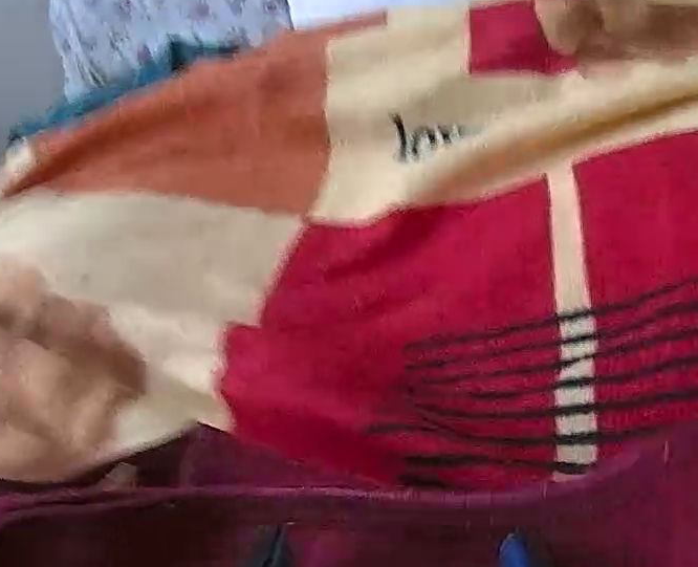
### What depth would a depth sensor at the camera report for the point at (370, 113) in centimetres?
about 33.0cm

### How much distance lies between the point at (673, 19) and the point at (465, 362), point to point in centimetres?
about 20.6cm

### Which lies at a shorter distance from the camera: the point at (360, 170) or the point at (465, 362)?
the point at (465, 362)

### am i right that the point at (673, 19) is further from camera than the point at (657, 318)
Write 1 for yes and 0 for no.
1

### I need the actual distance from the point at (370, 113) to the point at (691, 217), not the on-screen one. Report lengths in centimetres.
about 18.1cm

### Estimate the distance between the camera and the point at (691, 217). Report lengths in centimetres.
about 19.8cm

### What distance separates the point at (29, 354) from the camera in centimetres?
about 26.6cm

